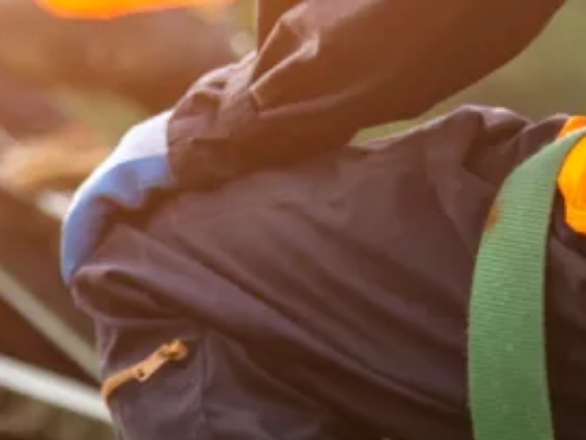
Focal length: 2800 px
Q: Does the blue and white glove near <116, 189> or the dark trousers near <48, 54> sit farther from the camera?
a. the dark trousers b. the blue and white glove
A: a
